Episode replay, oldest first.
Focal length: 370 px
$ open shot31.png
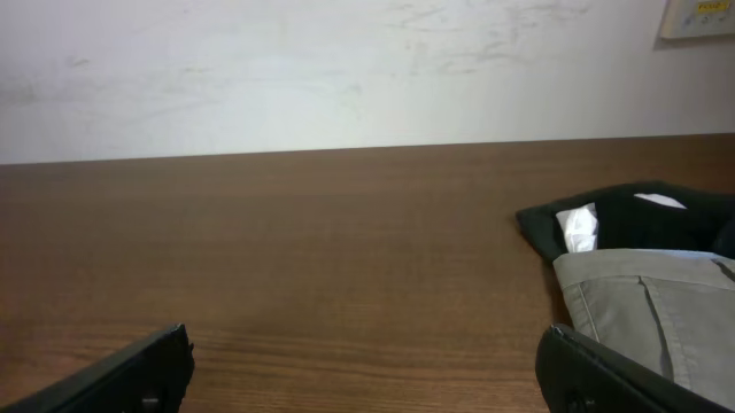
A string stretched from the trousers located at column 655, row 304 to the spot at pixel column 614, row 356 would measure 247 mm.
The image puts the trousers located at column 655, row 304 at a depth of 260 mm.
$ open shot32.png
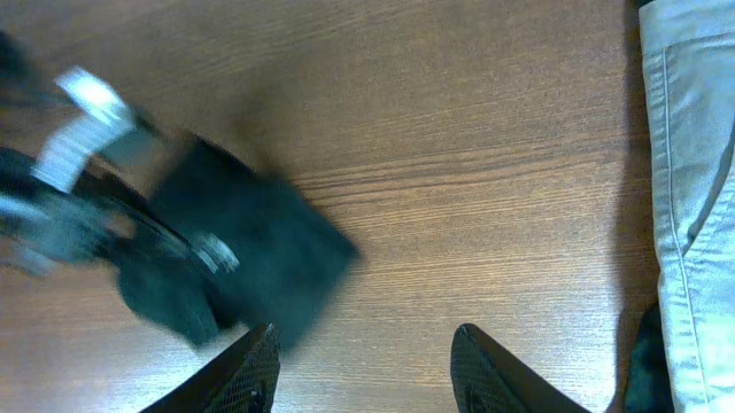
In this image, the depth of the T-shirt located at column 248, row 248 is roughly 364 mm.
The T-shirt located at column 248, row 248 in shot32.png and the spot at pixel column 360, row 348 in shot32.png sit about 146 mm from each other.
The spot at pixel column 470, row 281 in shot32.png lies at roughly 334 mm from the camera.
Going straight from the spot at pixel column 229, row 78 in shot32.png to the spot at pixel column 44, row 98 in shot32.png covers 308 mm.
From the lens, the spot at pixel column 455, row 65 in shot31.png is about 578 mm away.
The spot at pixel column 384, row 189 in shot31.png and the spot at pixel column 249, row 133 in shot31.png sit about 288 mm from each other.
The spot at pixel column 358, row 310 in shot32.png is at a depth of 364 mm.
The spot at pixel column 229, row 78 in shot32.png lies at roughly 424 mm from the camera.
